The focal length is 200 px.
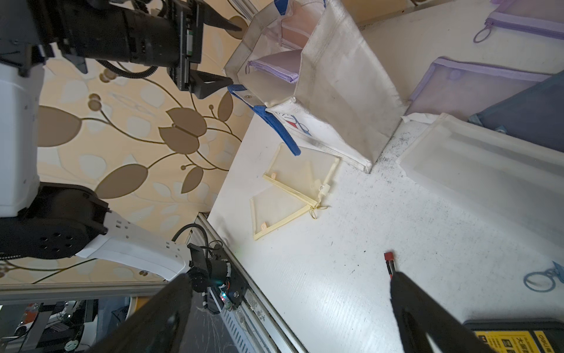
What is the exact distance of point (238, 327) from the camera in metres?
0.494

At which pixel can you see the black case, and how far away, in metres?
(518, 324), 0.213 metres

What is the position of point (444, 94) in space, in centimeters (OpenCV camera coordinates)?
(27.8, -12.8, 34.6)

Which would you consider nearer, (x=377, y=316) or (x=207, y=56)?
(x=377, y=316)

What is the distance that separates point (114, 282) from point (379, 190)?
35.37 inches

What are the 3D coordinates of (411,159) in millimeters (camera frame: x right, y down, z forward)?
(205, -21, 323)

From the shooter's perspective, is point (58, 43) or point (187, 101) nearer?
point (58, 43)

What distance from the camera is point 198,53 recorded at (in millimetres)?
292

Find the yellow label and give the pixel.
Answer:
[518,342]

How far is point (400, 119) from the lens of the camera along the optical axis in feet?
1.243

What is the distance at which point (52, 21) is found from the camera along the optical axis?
20.7 centimetres

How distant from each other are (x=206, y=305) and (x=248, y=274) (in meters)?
0.177

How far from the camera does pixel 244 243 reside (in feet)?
1.914

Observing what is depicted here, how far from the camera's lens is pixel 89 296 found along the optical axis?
62.5cm

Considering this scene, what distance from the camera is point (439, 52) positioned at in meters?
0.375

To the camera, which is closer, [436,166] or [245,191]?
[436,166]

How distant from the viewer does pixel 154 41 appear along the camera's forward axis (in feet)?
0.854

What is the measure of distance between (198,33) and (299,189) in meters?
0.350

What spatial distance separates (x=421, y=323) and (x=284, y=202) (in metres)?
0.453
